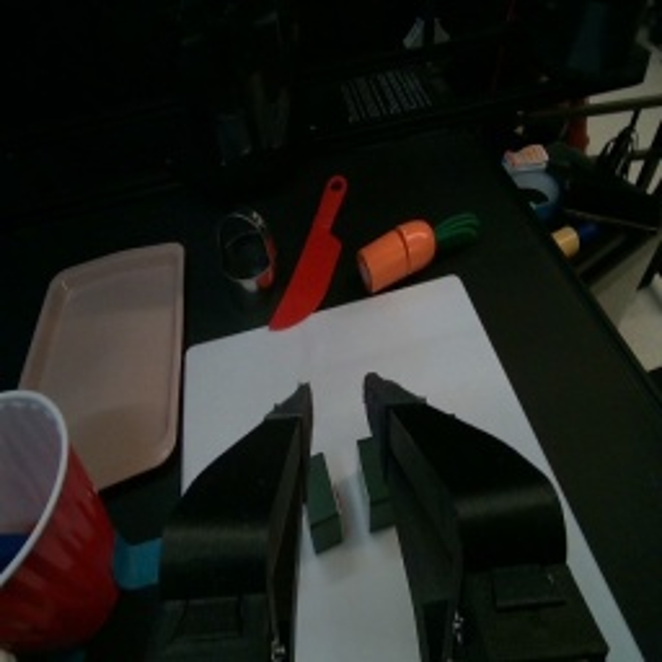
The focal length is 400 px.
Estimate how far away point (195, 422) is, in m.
0.316
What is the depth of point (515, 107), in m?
0.505
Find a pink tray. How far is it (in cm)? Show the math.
Pixel: (107, 342)
Opposite edges: (102, 259), (102, 487)
Size in pixels = 487 − 259 = 228 px
Physical size ≈ 20.0 cm
Distance from the camera = focal length × physical size / size in pixels = 400 × 20.0 / 228 = 35.1 cm
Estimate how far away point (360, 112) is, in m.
0.505
